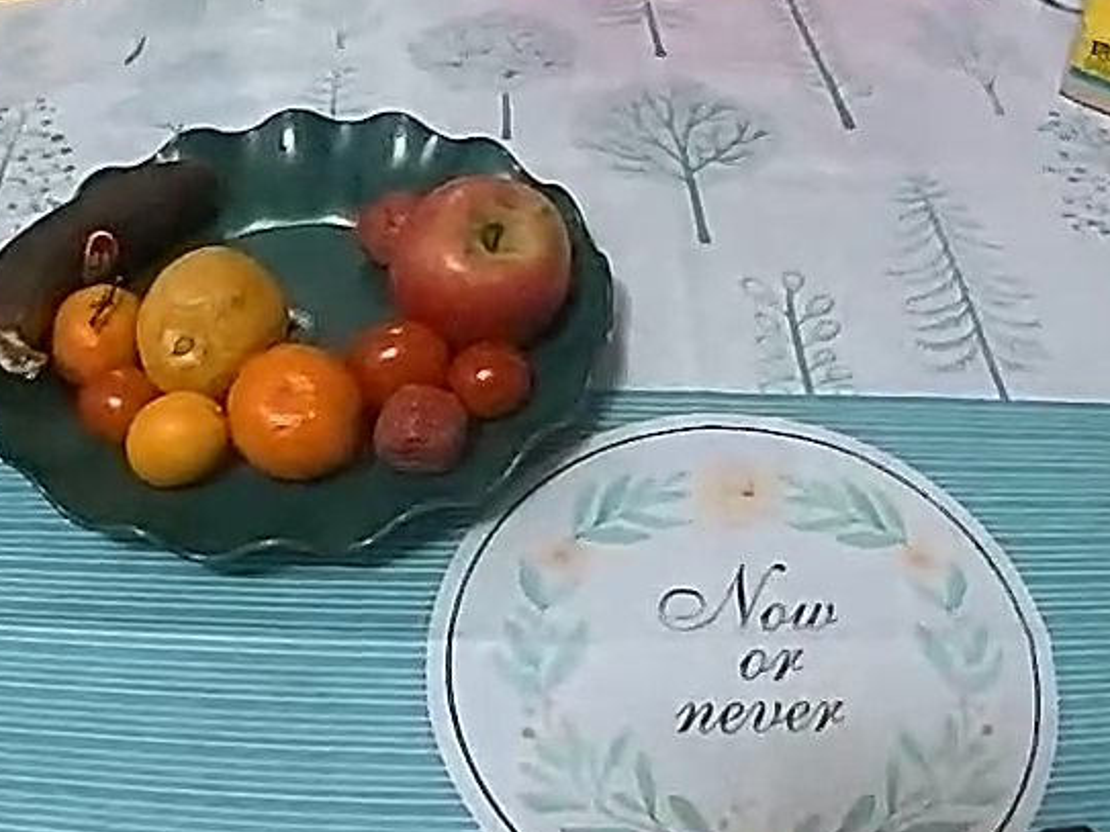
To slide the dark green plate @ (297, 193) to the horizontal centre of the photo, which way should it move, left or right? right
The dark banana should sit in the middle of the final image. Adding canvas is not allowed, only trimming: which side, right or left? right
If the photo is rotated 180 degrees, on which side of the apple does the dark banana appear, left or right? right
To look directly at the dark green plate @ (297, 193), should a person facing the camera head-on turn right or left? right
